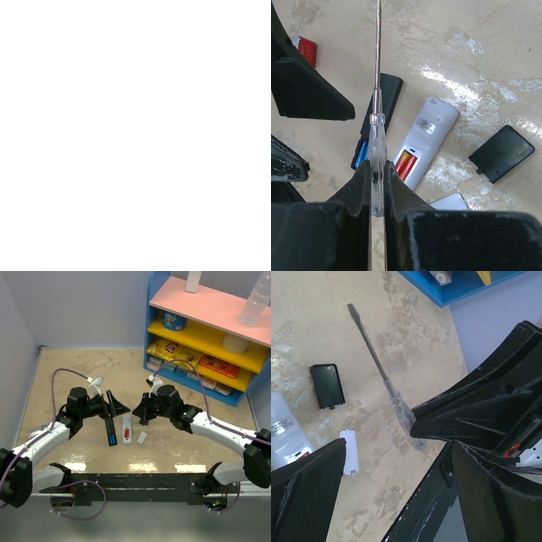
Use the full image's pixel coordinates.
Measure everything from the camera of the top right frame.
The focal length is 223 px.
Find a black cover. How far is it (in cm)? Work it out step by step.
Position in the image: (501, 153)
Edges: (478, 173), (521, 136)
Size in pixels = √((521 − 478)² + (173 − 136)²) = 57 px
Physical size ≈ 5.9 cm
Depth = focal length × physical size ÷ size in pixels = 223 × 5.9 ÷ 57 = 23.1 cm
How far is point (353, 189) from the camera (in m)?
0.09
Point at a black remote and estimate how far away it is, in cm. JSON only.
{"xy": [390, 90], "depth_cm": 30.7}
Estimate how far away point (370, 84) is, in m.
0.34
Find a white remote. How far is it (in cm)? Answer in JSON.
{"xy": [427, 132], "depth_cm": 26.6}
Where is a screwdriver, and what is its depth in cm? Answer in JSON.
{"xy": [376, 127], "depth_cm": 13.9}
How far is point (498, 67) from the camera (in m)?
0.25
